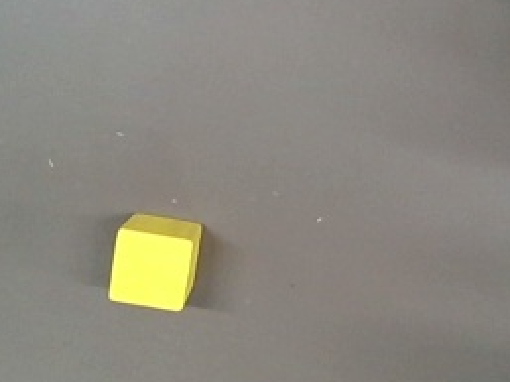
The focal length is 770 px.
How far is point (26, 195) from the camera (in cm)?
54.0
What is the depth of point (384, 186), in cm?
53.6
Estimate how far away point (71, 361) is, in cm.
55.9
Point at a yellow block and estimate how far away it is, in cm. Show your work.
Pixel: (158, 247)
Edges: (115, 255), (195, 268)
Span in pixels = sqrt((195 - 115)^2 + (268 - 255)^2) = 81 px
Actual span ≈ 5.2 cm
Distance from the camera = focal length * actual span / span in pixels = 770 * 5.2 / 81 = 49.4 cm
